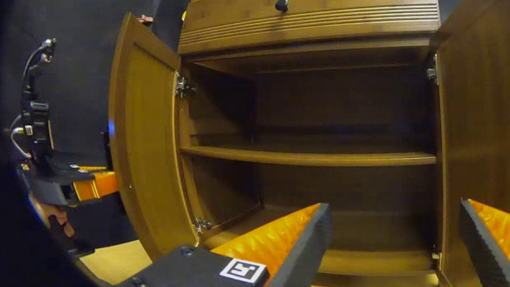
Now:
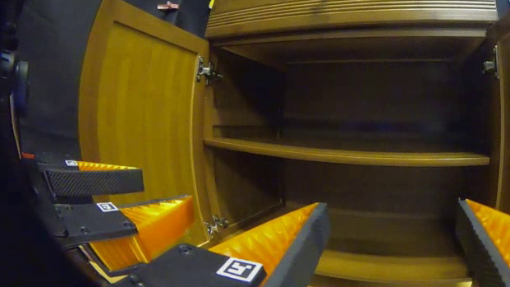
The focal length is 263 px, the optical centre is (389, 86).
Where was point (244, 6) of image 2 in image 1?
[210, 25]
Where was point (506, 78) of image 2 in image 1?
[444, 84]
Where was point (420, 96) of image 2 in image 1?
[381, 100]
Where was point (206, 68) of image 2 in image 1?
[180, 83]
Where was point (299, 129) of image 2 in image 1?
[270, 135]
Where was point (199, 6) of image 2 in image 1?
[172, 19]
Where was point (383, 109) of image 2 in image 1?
[348, 113]
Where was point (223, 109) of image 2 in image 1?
[199, 119]
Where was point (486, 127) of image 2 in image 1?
[433, 129]
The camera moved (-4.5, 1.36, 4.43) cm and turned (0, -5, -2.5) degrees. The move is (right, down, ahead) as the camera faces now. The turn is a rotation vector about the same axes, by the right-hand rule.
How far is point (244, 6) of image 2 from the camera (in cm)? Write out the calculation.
Match in image 1: (210, 25)
Lens distortion: too large to triangulate
Estimated depth ≈ 44.8 cm
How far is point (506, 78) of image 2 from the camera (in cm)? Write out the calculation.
Match in image 1: (444, 84)
Lens distortion: too large to triangulate
Estimated depth ≈ 34.3 cm
